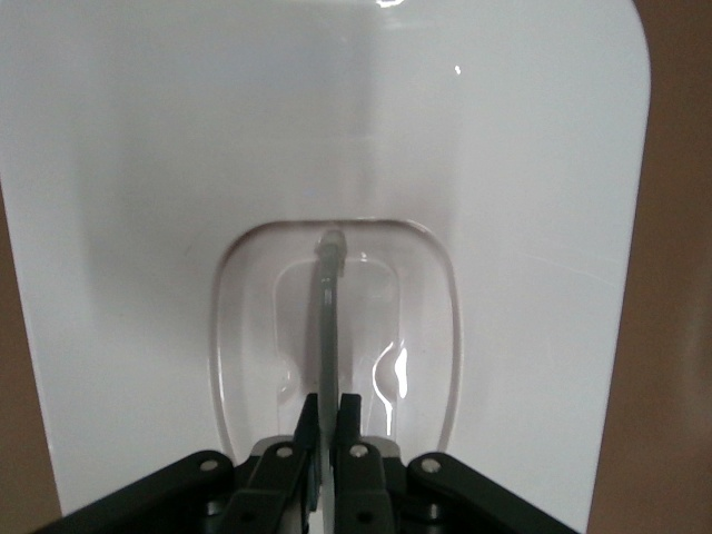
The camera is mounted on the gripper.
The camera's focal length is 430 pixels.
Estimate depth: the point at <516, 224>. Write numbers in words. twenty-two centimetres
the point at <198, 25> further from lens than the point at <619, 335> no
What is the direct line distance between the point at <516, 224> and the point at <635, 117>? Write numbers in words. eight centimetres
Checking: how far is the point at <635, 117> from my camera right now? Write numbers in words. twenty-one centimetres
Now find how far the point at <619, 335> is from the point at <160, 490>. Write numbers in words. twenty-five centimetres
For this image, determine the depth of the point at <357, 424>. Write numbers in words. fourteen centimetres
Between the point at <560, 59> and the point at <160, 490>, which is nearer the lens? the point at <160, 490>
